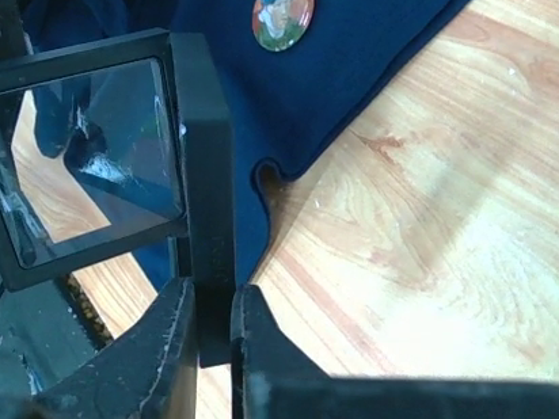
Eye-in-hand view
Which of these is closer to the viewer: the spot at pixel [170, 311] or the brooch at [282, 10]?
The spot at pixel [170, 311]
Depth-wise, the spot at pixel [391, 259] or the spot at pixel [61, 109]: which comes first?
The spot at pixel [61, 109]
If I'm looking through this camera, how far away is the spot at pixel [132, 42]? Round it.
6 inches
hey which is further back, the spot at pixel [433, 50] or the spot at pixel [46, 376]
The spot at pixel [46, 376]
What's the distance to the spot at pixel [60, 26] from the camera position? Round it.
14 inches
